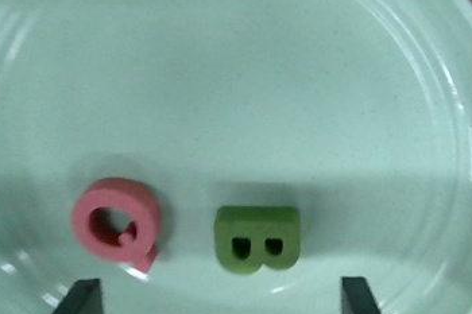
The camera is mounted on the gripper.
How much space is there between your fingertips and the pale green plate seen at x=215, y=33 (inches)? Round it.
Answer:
3 inches.
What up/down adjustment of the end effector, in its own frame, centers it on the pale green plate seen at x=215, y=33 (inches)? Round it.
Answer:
3 inches up.
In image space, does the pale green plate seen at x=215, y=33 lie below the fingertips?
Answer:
No.
